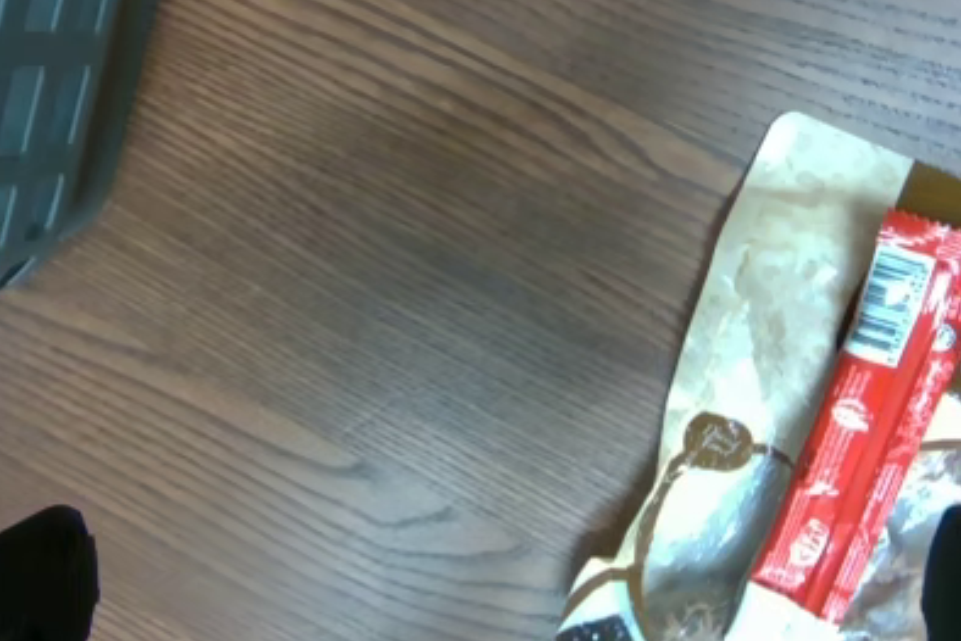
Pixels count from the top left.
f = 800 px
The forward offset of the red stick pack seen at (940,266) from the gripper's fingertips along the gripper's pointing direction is 0.124 m.
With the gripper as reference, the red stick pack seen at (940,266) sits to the right.
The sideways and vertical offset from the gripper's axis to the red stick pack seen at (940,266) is 0.122 m to the right and 0.021 m down.
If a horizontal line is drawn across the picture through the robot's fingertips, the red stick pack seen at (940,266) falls above it.
